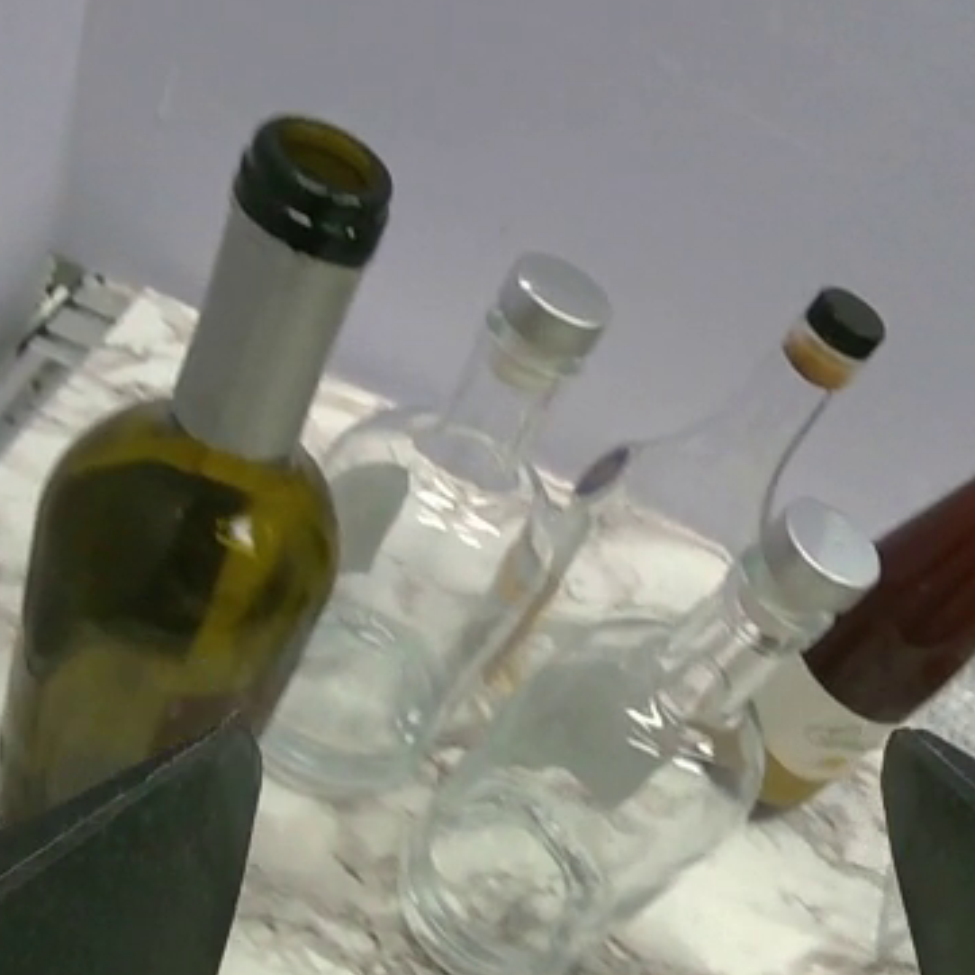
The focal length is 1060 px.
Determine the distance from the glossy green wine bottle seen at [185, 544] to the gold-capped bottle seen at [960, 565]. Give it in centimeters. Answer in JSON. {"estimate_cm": 31.2}
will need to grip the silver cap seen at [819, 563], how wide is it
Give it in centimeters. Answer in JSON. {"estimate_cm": 3.3}
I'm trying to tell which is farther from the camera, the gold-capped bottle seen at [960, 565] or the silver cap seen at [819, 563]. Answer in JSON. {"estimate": "gold-capped bottle"}
